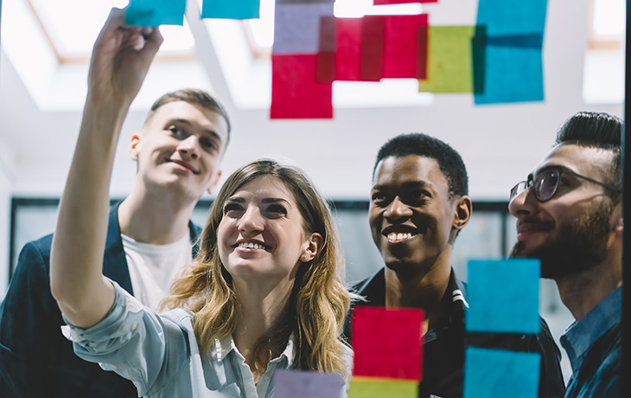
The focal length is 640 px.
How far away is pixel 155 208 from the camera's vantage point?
1.50 meters

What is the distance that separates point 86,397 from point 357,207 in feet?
6.52

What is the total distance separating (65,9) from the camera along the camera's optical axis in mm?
1975

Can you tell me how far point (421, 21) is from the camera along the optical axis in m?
0.87

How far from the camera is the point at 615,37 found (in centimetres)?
165

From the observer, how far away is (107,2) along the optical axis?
1.40 metres

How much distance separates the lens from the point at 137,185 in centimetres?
151

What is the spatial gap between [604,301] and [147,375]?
0.72 metres

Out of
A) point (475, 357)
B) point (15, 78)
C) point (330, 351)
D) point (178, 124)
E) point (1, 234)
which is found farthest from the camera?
point (1, 234)

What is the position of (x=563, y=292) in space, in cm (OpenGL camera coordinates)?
(38, -14, -98)

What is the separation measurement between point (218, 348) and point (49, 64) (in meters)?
1.20

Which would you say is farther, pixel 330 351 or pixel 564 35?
pixel 564 35

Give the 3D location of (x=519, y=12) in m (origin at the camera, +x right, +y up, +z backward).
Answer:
(0.27, 0.24, -0.84)

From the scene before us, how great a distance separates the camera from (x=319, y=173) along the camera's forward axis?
9.64ft

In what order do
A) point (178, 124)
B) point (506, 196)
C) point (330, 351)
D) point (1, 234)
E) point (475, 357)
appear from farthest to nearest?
point (506, 196) → point (1, 234) → point (178, 124) → point (330, 351) → point (475, 357)

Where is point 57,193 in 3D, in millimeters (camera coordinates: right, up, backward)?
(-972, 21, -2424)

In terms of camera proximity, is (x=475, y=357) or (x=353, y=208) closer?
(x=475, y=357)

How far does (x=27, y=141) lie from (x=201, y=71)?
2.17 feet

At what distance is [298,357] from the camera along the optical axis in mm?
1193

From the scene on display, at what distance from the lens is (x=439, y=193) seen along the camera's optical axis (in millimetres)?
1201

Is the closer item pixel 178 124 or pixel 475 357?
pixel 475 357

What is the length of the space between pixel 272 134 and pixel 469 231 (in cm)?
123

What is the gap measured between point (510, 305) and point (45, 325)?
0.98 m
